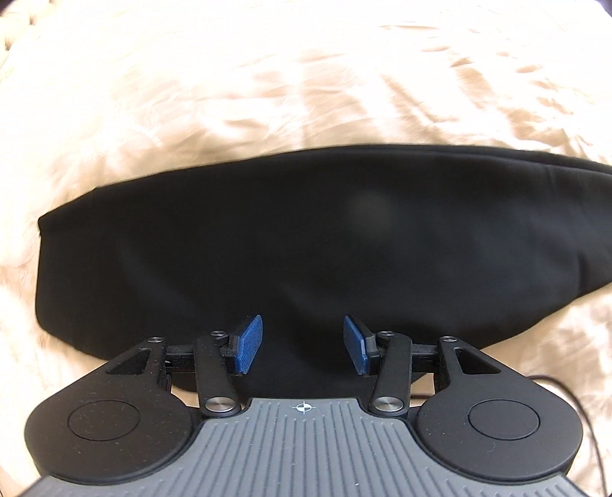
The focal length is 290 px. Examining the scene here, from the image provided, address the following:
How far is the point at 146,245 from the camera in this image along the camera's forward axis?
0.20 metres

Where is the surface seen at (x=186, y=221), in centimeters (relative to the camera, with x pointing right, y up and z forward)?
(-8.9, 2.5, 20.1)

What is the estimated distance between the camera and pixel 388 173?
194 mm

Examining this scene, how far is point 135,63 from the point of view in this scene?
273 mm

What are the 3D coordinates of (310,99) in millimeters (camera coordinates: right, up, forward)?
(5, 133, 218)

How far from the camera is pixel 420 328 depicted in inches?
6.60

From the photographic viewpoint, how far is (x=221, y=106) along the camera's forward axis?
22.6 cm

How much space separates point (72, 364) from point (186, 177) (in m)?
0.22

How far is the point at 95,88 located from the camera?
0.908 feet

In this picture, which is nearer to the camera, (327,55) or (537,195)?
(537,195)

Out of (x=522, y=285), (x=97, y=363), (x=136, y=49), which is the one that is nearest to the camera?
(x=522, y=285)

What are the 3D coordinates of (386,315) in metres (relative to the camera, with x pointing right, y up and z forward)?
(0.051, -0.038, 0.169)

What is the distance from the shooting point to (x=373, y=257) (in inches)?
7.18

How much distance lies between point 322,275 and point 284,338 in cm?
4.7

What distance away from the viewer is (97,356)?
196mm

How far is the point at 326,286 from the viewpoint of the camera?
7.07 inches

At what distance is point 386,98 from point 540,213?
167mm

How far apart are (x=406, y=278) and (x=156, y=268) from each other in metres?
0.18

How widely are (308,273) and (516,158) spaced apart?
210 mm

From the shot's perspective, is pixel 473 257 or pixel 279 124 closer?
pixel 473 257

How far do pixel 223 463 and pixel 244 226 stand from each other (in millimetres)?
166

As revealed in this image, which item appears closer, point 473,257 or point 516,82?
point 473,257

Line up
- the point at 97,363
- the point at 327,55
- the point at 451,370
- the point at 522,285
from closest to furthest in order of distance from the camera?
the point at 451,370 < the point at 522,285 < the point at 97,363 < the point at 327,55
